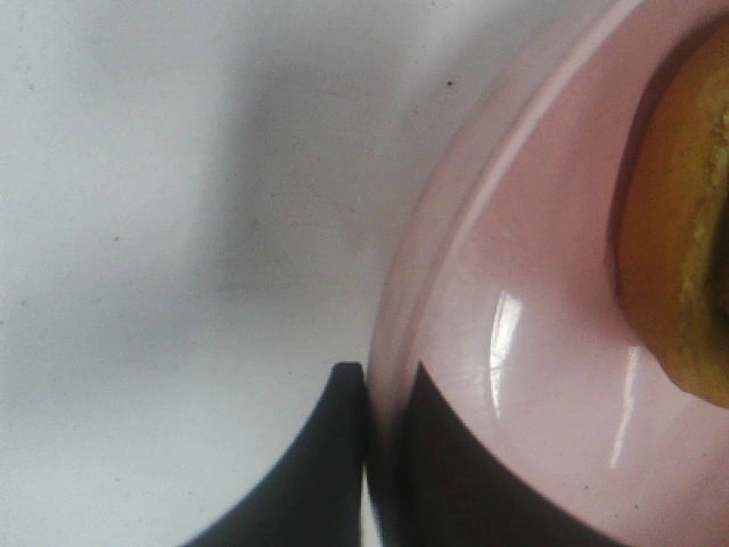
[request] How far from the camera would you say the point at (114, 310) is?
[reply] Looks like 13.9 cm.
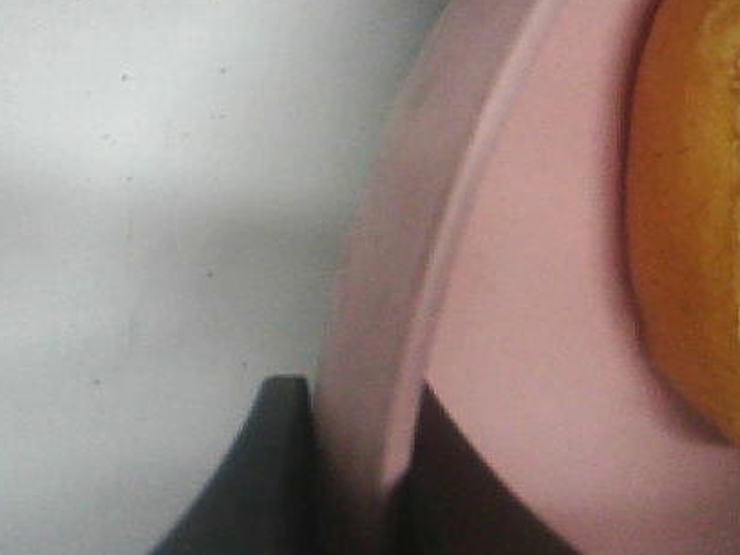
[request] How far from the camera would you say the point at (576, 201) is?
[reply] Looks like 14.7 cm.
